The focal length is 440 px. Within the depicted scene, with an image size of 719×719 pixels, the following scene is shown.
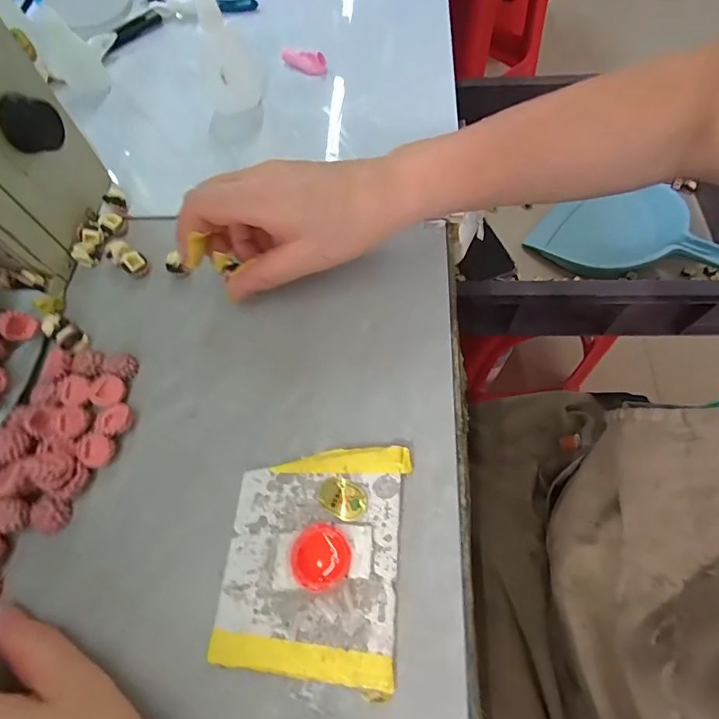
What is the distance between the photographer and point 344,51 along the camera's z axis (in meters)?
0.40

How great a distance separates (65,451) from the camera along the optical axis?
25.0 centimetres

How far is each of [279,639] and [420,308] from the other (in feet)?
0.67

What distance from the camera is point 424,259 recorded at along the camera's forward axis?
301mm

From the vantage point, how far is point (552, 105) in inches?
9.66

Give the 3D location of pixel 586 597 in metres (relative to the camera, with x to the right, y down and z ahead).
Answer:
(0.137, 0.144, 0.262)

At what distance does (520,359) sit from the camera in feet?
3.69

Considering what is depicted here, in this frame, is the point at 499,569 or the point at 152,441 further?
the point at 499,569

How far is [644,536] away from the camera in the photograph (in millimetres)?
212

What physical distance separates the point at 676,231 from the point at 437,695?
0.66m

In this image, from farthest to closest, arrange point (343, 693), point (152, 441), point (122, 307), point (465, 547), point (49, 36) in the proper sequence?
point (49, 36) > point (122, 307) > point (152, 441) > point (465, 547) > point (343, 693)

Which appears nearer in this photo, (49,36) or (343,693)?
(343,693)

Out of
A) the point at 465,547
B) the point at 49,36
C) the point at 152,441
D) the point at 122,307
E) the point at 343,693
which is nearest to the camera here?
the point at 343,693

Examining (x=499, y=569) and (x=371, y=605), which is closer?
(x=371, y=605)

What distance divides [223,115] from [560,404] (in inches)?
16.20

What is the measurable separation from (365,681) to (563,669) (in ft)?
0.55

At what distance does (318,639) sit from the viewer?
21.3 cm

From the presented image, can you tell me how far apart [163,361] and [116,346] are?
0.122 ft

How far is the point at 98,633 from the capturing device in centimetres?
21.7

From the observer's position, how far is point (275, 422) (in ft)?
0.86

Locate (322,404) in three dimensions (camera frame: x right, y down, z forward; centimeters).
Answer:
(-2.3, 2.7, 26.7)

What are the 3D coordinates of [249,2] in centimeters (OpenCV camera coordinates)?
(-10.9, -35.3, 43.0)

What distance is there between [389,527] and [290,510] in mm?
55
